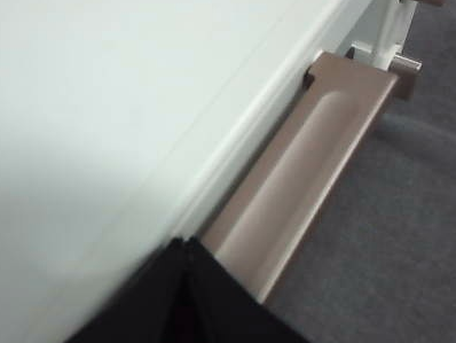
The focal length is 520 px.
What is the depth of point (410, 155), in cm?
36.8
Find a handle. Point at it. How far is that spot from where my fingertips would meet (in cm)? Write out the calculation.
Where the fingertips would meet: at (188, 276), depth ≈ 12.3 cm
Handle: at (256, 235), depth ≈ 13.6 cm
Forward = object depth − fingertip depth = 13.6 − 12.3 = 1.3 cm
Right of the fingertips ≈ 1.8 cm
Down from the fingertips ≈ -0.7 cm
Distance = √(forward² + right² + down²) = √(1.3² + 1.8² + (-0.7)²) = 2.3 cm
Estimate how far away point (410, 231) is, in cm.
33.6
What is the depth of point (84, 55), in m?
0.169
